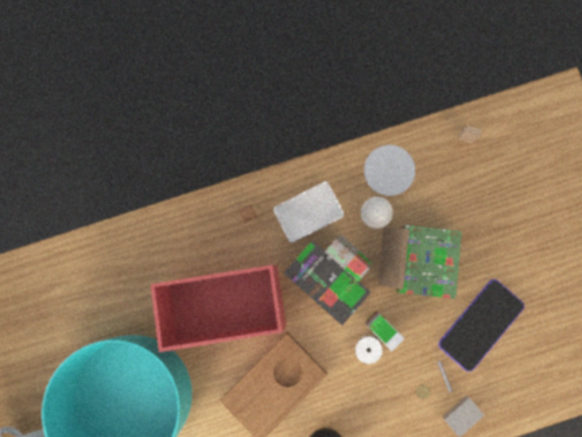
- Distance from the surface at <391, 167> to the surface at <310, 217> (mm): 175
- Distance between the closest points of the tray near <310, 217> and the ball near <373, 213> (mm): 32
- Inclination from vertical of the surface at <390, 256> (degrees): 25
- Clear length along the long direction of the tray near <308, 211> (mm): 107
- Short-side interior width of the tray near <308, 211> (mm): 68
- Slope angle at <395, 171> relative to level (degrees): 0
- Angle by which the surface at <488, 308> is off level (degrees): 0
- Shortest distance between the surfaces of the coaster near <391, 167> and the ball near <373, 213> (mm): 16
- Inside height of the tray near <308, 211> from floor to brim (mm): 14
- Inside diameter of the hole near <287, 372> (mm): 51
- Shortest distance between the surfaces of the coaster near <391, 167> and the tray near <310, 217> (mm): 66
